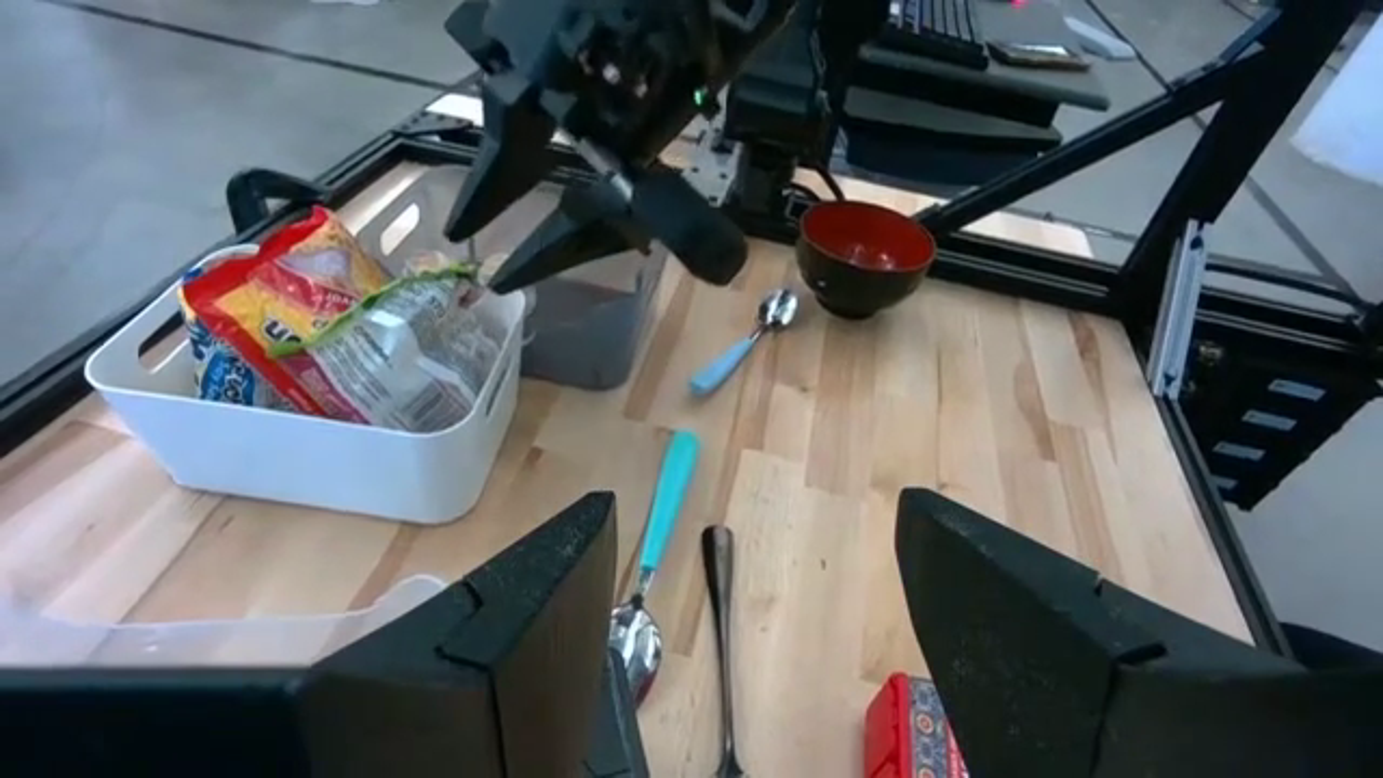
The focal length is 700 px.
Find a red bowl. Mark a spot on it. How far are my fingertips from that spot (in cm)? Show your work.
Where the fingertips would meet: pixel (762, 518), depth: about 11.0 cm
Red bowl: pixel (843, 262), depth: about 54.4 cm
Ahead = object depth - fingertip depth = 54.4 - 11.0 = 43.4 cm
Right of the fingertips: about 10.3 cm
Down from the fingertips: about -12.2 cm
Distance = sqrt(ahead^2 + right^2 + down^2) = sqrt(43.4^2 + 10.3^2 + (-12.2)^2) = 46.2 cm
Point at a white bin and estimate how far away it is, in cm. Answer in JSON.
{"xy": [232, 450], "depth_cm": 36.2}
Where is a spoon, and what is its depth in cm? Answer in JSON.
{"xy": [781, 303], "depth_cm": 58.6}
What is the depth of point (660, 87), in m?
0.31
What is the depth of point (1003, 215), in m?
0.78
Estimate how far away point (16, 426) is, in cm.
40.2
